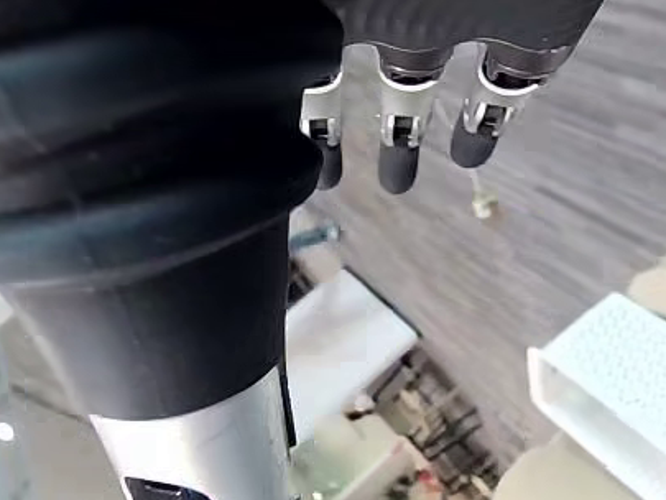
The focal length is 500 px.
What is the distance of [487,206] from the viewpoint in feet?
5.511

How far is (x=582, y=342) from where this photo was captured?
0.639 meters

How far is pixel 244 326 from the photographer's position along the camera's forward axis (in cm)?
6.3

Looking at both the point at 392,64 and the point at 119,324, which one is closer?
the point at 119,324

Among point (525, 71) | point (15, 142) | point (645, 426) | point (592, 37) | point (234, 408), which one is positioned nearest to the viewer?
point (15, 142)

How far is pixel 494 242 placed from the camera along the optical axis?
6.071 feet

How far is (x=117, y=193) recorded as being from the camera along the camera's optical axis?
5.0cm

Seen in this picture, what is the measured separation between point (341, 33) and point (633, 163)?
3.930 ft

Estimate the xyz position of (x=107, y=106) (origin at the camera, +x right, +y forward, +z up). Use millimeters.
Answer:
(-20, 46, 13)

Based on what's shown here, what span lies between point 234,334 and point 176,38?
0.111 ft

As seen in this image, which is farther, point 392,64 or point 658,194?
point 658,194

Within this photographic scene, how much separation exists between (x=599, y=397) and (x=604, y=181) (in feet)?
2.400

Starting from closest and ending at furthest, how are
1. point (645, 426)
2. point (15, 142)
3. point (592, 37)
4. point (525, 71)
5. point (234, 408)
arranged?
point (15, 142) → point (234, 408) → point (525, 71) → point (645, 426) → point (592, 37)

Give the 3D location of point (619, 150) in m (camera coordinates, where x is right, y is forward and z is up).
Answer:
(0.609, 1.088, 0.208)

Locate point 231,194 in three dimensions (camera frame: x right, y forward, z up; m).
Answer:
(-0.011, 0.054, 0.006)

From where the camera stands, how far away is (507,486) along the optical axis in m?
0.840

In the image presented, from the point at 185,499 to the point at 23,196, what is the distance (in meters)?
0.047

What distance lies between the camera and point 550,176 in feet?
4.391

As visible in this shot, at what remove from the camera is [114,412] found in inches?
2.47

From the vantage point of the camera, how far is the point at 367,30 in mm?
90

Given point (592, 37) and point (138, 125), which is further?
point (592, 37)
